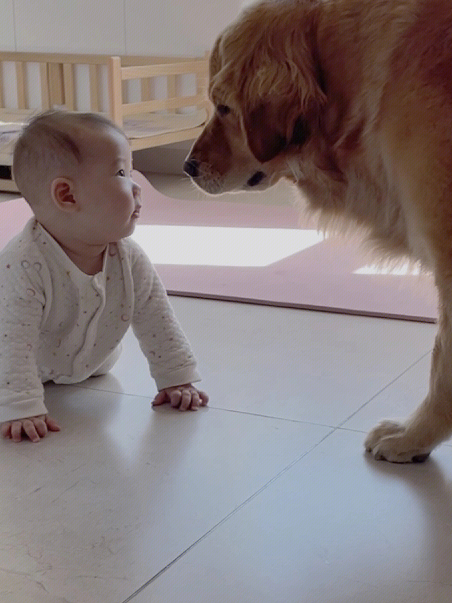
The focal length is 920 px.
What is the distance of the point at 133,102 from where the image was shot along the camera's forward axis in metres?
4.41

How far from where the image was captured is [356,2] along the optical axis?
1.28 m

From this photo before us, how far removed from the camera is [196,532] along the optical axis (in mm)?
1144

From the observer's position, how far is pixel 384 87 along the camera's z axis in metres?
1.23

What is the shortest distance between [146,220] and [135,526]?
1.95 meters

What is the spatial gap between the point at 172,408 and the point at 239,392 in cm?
13

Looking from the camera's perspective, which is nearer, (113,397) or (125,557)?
(125,557)

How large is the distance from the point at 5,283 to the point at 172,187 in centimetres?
252

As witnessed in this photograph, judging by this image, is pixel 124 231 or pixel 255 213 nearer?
pixel 124 231

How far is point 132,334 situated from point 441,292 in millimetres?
856

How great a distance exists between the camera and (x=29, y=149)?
147 cm

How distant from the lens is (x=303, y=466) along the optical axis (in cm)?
132

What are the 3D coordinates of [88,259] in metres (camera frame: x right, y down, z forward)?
(-0.23, -0.07, 1.54)

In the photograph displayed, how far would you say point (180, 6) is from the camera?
13.6ft

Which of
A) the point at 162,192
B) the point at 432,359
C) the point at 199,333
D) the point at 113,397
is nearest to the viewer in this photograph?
the point at 432,359

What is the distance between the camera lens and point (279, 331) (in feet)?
6.33

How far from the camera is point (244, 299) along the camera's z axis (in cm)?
214

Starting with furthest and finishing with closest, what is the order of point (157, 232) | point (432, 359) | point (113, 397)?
point (157, 232)
point (113, 397)
point (432, 359)

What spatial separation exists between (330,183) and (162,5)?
3060 millimetres

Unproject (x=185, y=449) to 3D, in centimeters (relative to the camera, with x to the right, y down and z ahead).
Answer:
(-6, 22, 138)

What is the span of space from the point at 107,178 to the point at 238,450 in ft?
1.58

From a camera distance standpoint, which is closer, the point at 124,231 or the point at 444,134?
the point at 444,134

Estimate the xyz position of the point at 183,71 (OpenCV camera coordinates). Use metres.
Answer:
(-0.18, -0.97, 3.87)
